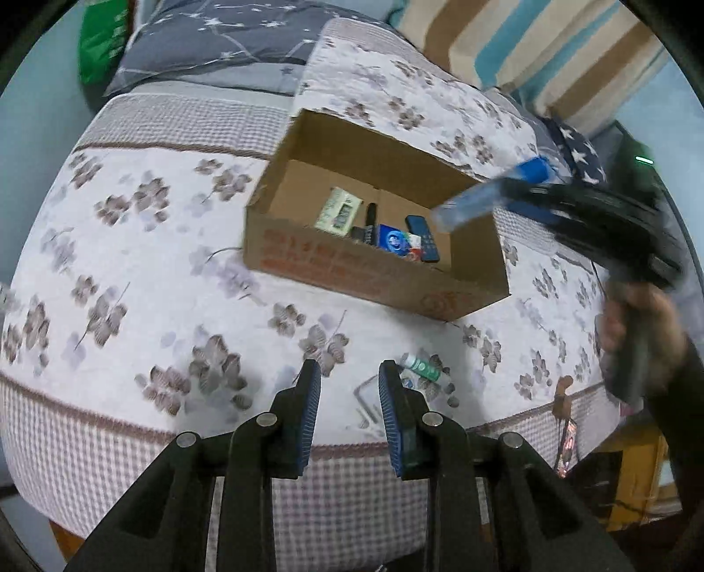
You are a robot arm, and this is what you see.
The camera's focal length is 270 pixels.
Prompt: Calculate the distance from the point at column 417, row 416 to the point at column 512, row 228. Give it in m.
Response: roughly 0.682m

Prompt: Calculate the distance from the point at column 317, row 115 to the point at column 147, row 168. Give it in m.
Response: roughly 0.290m

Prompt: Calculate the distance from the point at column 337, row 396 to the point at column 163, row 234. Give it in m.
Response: roughly 0.320m

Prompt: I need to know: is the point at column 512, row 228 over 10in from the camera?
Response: yes

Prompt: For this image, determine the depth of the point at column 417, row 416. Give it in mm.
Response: The depth is 79mm.

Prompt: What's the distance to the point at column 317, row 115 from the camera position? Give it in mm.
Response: 325mm, roughly.

